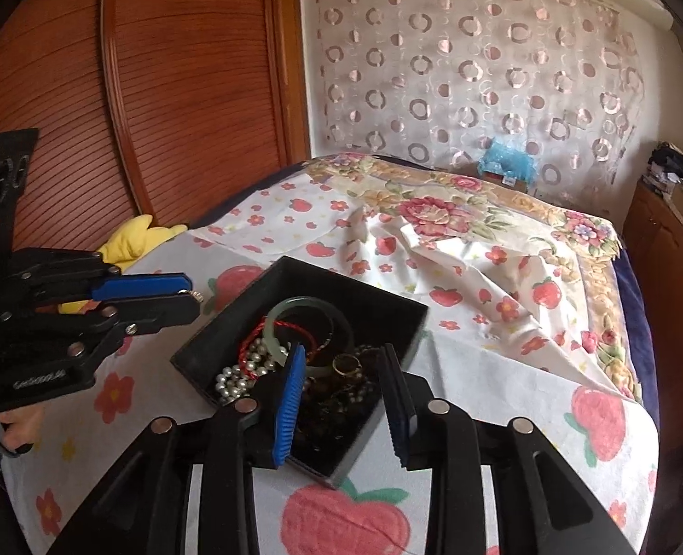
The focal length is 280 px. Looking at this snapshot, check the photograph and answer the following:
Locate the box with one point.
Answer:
(233, 336)

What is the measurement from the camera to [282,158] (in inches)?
48.20

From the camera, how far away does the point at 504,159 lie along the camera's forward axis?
147.3 cm

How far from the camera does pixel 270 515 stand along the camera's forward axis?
12.7 centimetres

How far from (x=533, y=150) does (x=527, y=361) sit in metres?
1.67

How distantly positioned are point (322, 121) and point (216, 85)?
137.0 cm

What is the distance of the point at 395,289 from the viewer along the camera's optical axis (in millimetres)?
650

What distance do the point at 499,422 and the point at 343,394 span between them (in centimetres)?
11.9

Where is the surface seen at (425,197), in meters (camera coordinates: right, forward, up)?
(0.325, 1.044, 0.314)

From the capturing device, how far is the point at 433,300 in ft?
2.02

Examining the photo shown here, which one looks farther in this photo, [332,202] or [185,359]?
[332,202]

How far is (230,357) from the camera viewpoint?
0.21m

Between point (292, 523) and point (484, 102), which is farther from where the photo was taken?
point (484, 102)

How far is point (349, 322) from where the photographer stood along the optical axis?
22.8 cm

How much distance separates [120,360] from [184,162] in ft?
2.63

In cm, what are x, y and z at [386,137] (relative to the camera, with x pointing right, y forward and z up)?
(32.4, 184.3, 100.2)

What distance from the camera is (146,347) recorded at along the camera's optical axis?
23.1cm

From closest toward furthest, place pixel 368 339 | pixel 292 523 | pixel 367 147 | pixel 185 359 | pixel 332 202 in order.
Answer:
pixel 292 523 < pixel 185 359 < pixel 368 339 < pixel 332 202 < pixel 367 147
